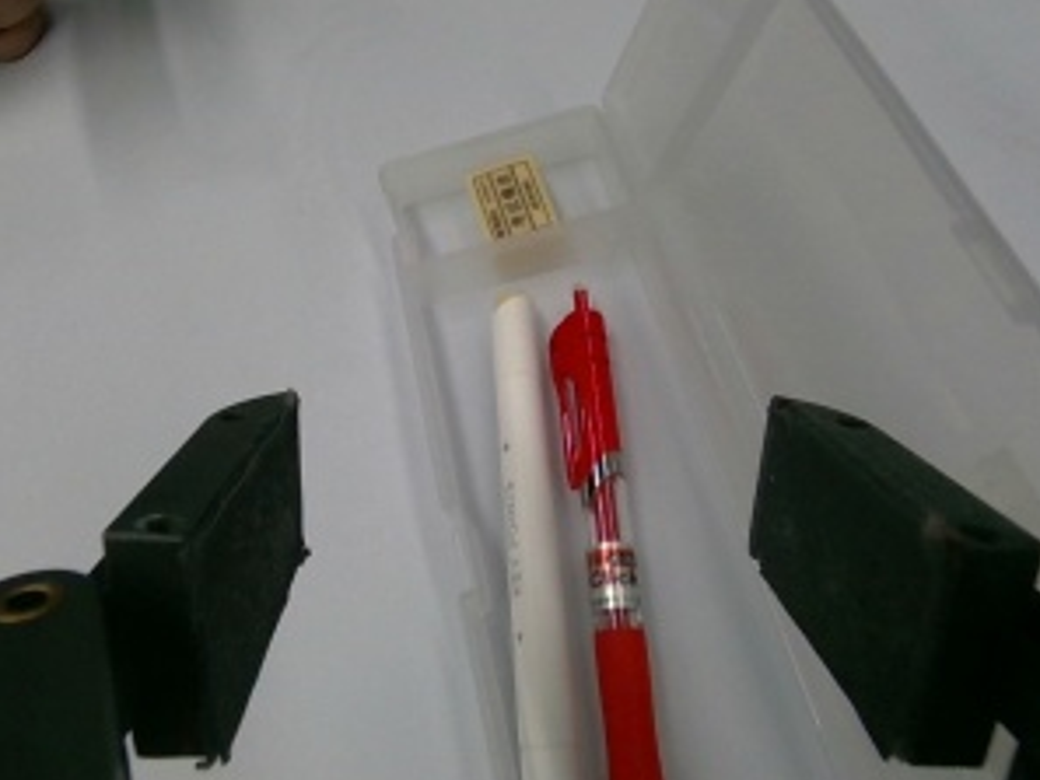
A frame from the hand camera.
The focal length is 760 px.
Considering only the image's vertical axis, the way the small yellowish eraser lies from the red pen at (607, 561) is up.
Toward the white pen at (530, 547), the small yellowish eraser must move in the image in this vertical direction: down.
